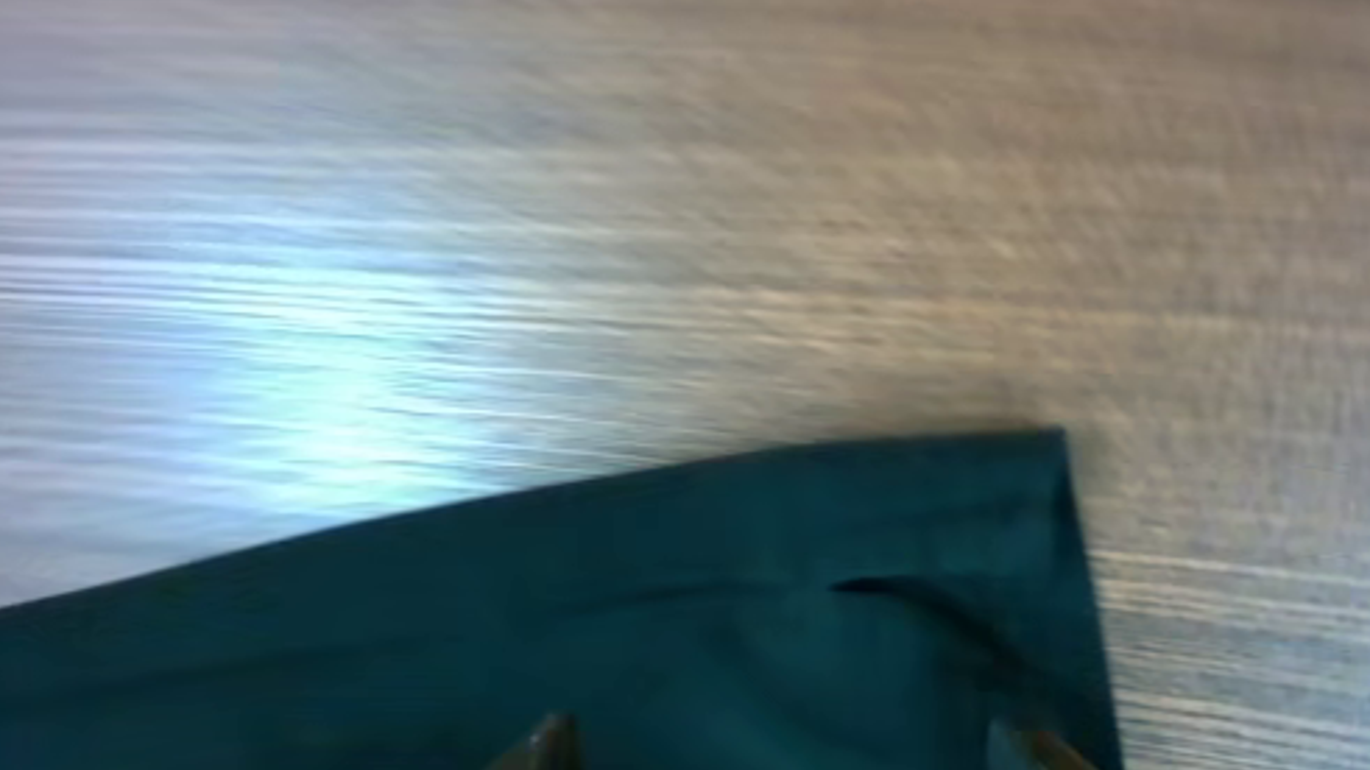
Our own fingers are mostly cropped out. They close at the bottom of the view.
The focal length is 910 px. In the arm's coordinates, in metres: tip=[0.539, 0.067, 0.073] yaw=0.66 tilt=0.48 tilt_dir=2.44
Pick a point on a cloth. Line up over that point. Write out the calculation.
Cloth: pixel (779, 612)
Going straight down, the gripper lands at: (851, 630)
Error right in the picture ≈ -0.013 m
Error up in the picture ≈ 0.003 m
Picture right, in the arm's axes = (cos(yaw), sin(yaw)) = (cos(0.66), sin(0.66)) = (0.790, 0.613)
Picture up, in the arm's axes = (-sin(yaw), cos(yaw)) = (-0.613, 0.790)
Move = error right × picture right + error up × picture up = -0.013 × (0.790, 0.613) + 0.003 × (-0.613, 0.790) = (-0.012, -0.006) m
Goal = tip + move = (0.539, 0.067) + (-0.012, -0.006) = (0.527, 0.061) m
Distance to move = √((-0.012)² + (-0.006)²) = 0.013 m
Lined up to begin with (within 0.02 m)? 0.013 < 0.02, so yes
